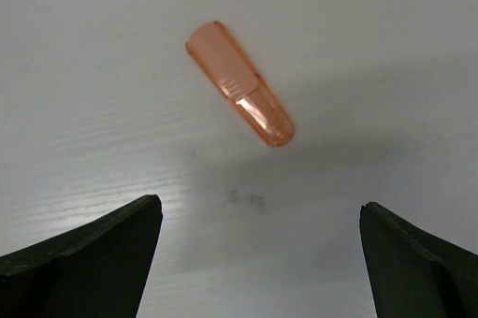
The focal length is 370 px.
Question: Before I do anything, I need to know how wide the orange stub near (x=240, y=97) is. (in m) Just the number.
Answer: 0.025

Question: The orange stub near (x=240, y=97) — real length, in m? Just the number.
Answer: 0.087

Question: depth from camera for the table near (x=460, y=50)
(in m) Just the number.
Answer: 0.238

